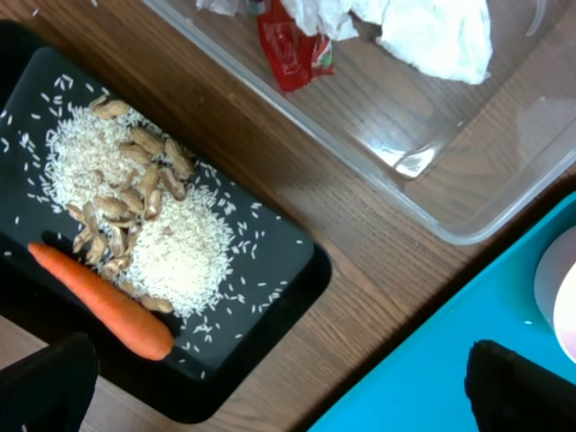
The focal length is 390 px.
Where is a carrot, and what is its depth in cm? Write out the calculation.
Pixel: (142, 331)
Edges: (29, 244), (169, 353)
Size in pixels = sqrt((169 - 29)**2 + (353 - 244)**2) = 177 px
Real size ~ 13.7 cm
Depth = focal length * real size / size in pixels = 390 * 13.7 / 177 = 30.2 cm
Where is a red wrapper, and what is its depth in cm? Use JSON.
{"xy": [299, 54], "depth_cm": 23.1}
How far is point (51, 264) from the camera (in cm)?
29.6
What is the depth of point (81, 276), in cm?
30.0
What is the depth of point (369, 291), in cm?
31.6
